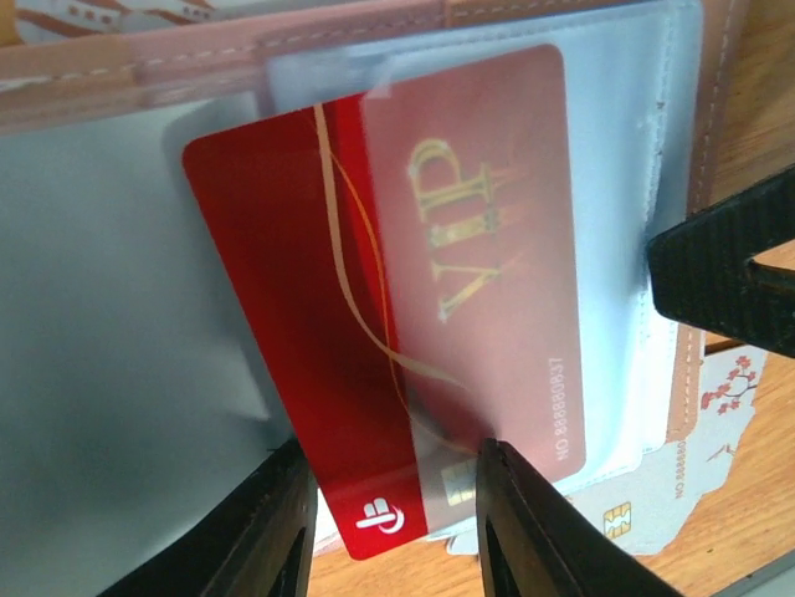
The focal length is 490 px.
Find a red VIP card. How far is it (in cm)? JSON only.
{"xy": [393, 233], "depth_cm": 7.3}
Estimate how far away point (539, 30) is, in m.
0.073
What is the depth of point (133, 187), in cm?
7.0
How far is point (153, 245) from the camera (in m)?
0.073
